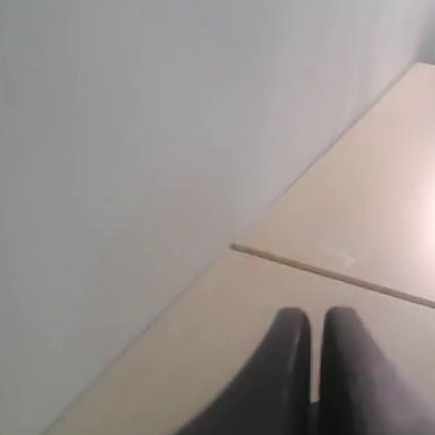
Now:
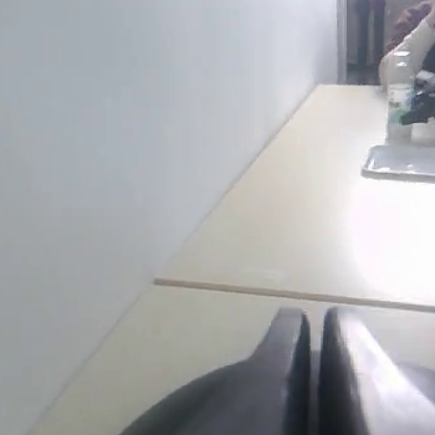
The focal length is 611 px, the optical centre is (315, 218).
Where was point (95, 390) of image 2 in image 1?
[167, 338]
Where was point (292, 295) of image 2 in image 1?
[359, 281]
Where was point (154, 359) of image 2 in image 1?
[223, 319]
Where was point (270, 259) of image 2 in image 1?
[342, 240]
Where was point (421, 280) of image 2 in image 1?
out of view
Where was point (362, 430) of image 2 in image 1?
on the gripper
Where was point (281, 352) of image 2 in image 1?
on the gripper
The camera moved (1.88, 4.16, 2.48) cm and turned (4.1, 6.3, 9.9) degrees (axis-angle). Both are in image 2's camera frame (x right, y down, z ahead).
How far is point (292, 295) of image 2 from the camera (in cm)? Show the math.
Same point in image 1: (359, 281)
Lens distortion: small
Corrected for the turn = (359, 281) rotated by (-4.1, -6.3, -9.9) degrees = (306, 322)
Shift in y = 322 - 295 = 27 px
Pixels from centre = 322 - 218 = 104 px
Depth = (focal length * move down - pixels from centre * move ahead) / shift = (611 * 4.16 - 104 * 2.48) / 27 = (2541.76 - 257.92) / 27 = 2283.84 / 27 = 84.6 cm
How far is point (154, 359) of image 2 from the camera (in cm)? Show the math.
Same point in image 1: (223, 319)
Lens distortion: small
Corrected for the turn = (223, 319) rotated by (-4.1, -6.3, -9.9) degrees = (175, 388)
Shift in y = 388 - 359 = 29 px
Pixels from centre = 388 - 218 = 170 px
Depth = (focal length * move down - pixels from centre * move ahead) / shift = (611 * 4.16 - 170 * 2.48) / 29 = (2541.76 - 421.6) / 29 = 2120.16 / 29 = 73.1 cm
